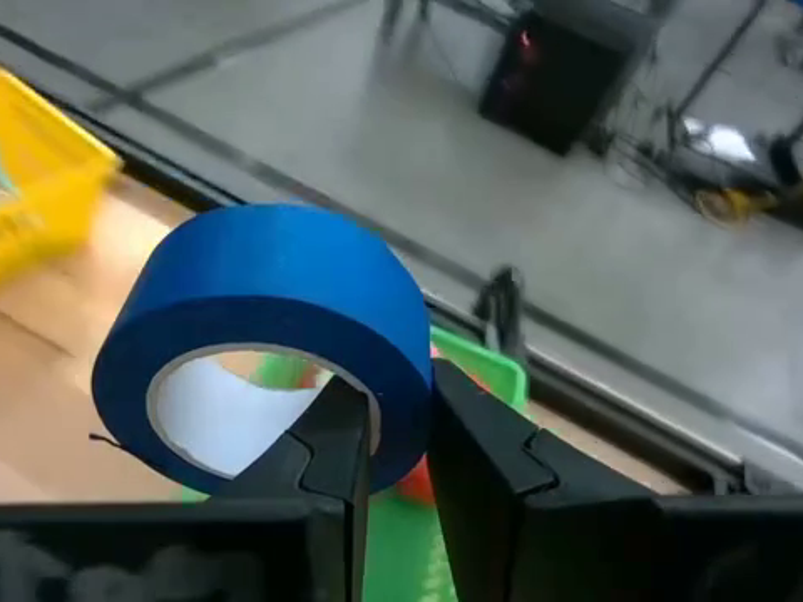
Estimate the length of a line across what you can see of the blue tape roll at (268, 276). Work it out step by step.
Actual size ≈ 5.6 cm
Edge pixels: (100, 352), (428, 345)
Size in pixels = √((428 - 100)² + (352 - 345)²) = 328 px
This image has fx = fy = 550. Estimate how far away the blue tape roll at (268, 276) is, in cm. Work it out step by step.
Distance = focal length · actual size / size in pixels = 550 · 5.6 / 328 = 9.4 cm
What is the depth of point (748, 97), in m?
3.528
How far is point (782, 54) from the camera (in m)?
3.707
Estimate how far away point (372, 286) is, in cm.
9.5
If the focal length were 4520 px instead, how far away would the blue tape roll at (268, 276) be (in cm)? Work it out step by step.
Distance = focal length · actual size / size in pixels = 4520 · 5.6 / 328 = 77.2 cm
